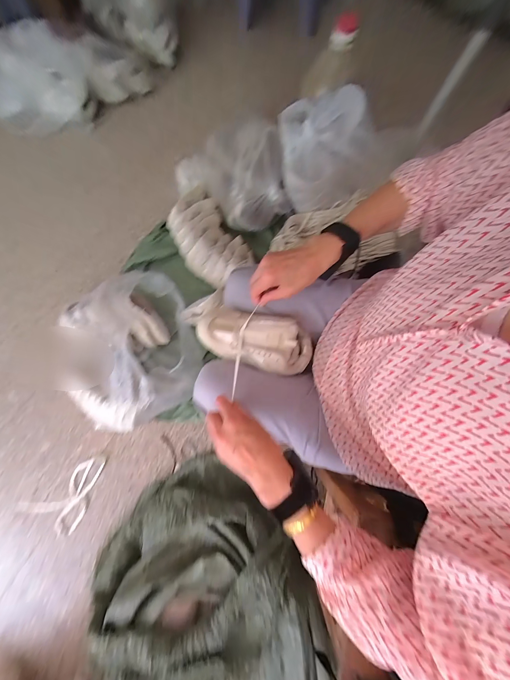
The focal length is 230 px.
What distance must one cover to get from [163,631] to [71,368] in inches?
27.59

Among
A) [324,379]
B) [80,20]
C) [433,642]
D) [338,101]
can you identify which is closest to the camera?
[433,642]

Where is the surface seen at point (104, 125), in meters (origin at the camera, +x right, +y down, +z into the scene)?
(-0.710, -1.007, 1.080)

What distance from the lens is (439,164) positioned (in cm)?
32.3

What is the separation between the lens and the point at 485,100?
1.035m

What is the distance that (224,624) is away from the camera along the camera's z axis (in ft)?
1.661

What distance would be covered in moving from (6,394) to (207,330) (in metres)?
0.939

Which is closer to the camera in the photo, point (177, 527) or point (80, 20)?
point (177, 527)

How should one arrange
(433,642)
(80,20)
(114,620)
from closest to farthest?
(433,642) → (114,620) → (80,20)

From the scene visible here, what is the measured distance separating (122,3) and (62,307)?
1.107 meters

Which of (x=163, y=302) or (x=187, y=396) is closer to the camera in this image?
(x=187, y=396)

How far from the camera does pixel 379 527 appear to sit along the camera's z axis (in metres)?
0.363

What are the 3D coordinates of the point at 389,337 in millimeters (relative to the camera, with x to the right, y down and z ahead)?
(164, -3, 281)

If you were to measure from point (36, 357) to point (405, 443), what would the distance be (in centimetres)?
116.6

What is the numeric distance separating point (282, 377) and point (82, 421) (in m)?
0.791

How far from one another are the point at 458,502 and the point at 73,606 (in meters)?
1.110

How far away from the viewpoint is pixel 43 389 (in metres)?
0.847

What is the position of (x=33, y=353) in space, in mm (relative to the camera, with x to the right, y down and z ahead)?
(-837, 51, 869)

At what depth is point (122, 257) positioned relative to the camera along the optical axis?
3.166ft

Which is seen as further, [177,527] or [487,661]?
[177,527]

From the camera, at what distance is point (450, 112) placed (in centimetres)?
102.6

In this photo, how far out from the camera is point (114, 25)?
0.895m

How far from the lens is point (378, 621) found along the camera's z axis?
0.224 meters
